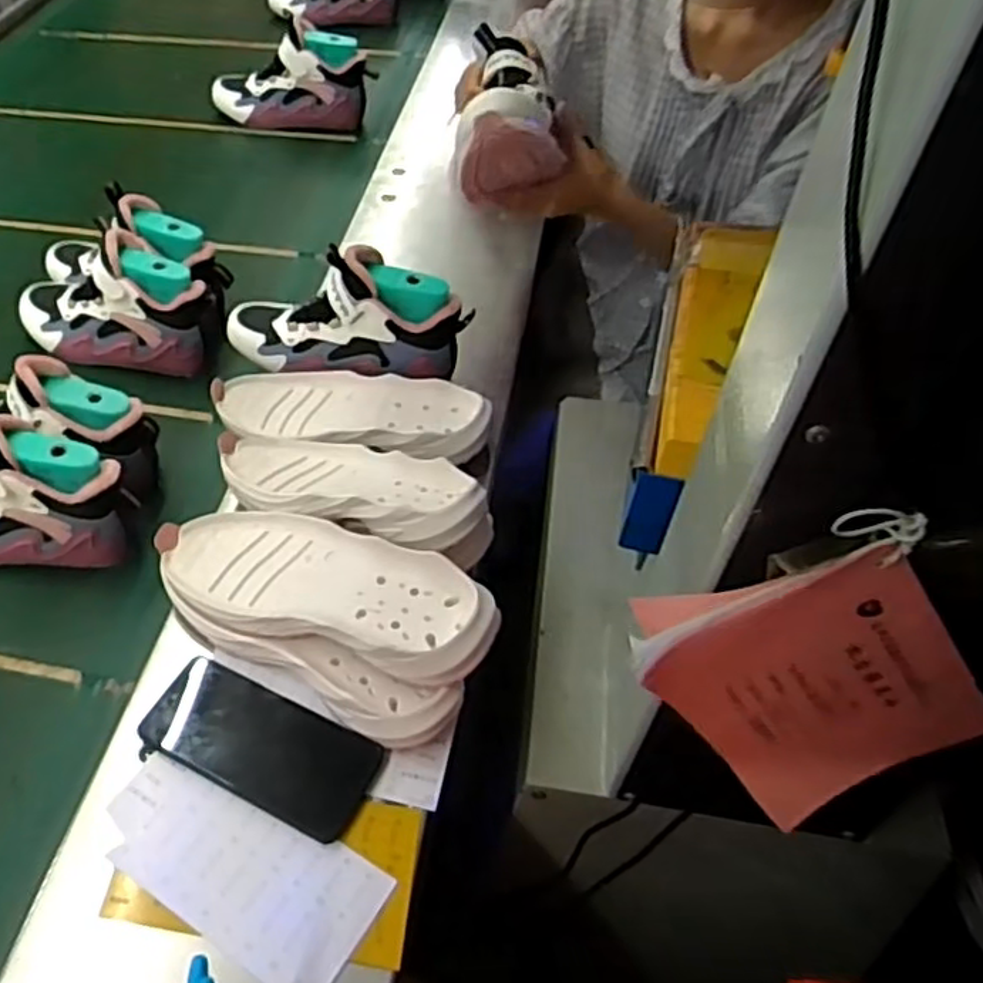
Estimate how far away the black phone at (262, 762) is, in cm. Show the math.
Opposite edges: (157, 700), (366, 801)
Real size across the view: about 16.6 cm
Size in pixels = sqrt((366 - 157)^2 + (801 - 700)^2) = 232 px
Focal length: about 850 px
Distance = focal length * real size / size in pixels = 850 * 16.6 / 232 = 60.8 cm
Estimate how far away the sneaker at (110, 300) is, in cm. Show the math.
Opposite edges: (17, 302), (217, 302)
Real size across the view: about 21.2 cm
Size in pixels = 217 - 17 = 200 px
Distance = focal length * real size / size in pixels = 850 * 21.2 / 200 = 90.1 cm
